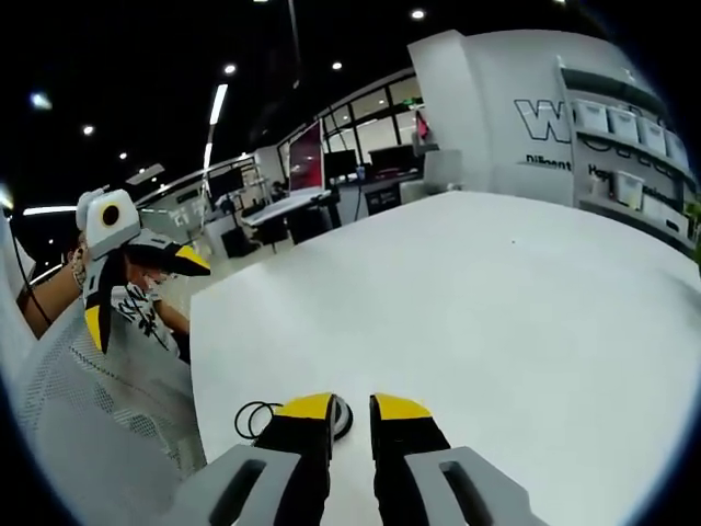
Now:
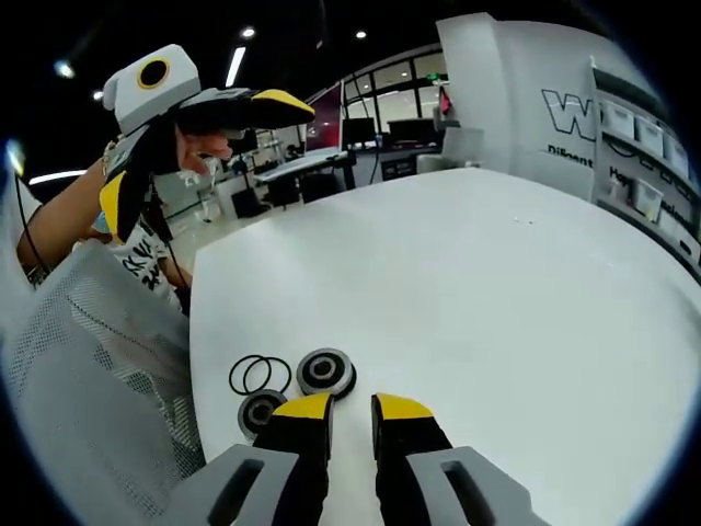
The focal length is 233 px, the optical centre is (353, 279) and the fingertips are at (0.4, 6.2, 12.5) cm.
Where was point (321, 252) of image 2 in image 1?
[313, 295]
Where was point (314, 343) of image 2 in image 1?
[314, 383]
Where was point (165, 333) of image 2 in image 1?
[166, 378]
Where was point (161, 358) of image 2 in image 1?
[164, 403]
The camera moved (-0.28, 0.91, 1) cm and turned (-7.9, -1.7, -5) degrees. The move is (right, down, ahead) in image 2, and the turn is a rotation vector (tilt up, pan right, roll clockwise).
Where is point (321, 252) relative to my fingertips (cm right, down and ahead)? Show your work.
Same point in image 1: (313, 295)
Lens distortion: small
With the camera's turn undone = (313, 295) rotated by (7.9, 1.7, 5) degrees = (320, 260)
Shift in y = 260 - 252 = 8 px, too small to triangulate
Depth by eye ≈ 34.8 cm
Right of the camera = (x - centre x) · depth / focal length = (321 - 353) · 34.8 / 233 = -4.8 cm
Down from the camera = (y - centre y) · depth / focal length = (252 - 279) · 34.8 / 233 = -4.0 cm
Offset = (right, down, depth) - fingertips = (-4.8, -4.0, 34.8) - (0.4, 6.2, 12.5) = (-5.2, -10.2, 22.3) cm
Between the fingers? no
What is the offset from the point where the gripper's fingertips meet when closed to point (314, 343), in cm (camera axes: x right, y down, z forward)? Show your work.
Same point in image 1: (314, 383)
Lens distortion: small
With the camera's turn undone = (314, 383) rotated by (7.9, 1.7, 5) degrees = (316, 343)
Shift in x = 316 - 314 = 2 px, too small to triangulate
Depth by eye ≈ 20.3 cm
Right of the camera ≈ -3.5 cm
Down from the camera ≈ 5.8 cm
Offset = (right, down, depth) - fingertips = (-3.5, 5.8, 20.3) - (0.4, 6.2, 12.5) = (-3.9, -0.4, 7.8) cm
Between the fingers? no
